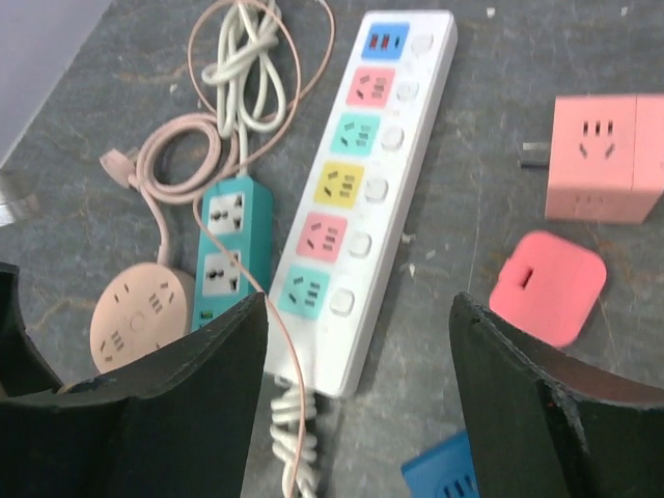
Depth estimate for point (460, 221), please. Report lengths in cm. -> 32.1
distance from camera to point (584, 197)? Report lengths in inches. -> 9.9
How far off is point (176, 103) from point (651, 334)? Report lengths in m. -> 0.462
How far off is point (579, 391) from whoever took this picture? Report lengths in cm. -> 6.7
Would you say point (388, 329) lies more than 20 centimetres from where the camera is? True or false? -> true
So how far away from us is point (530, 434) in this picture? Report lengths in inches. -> 3.0
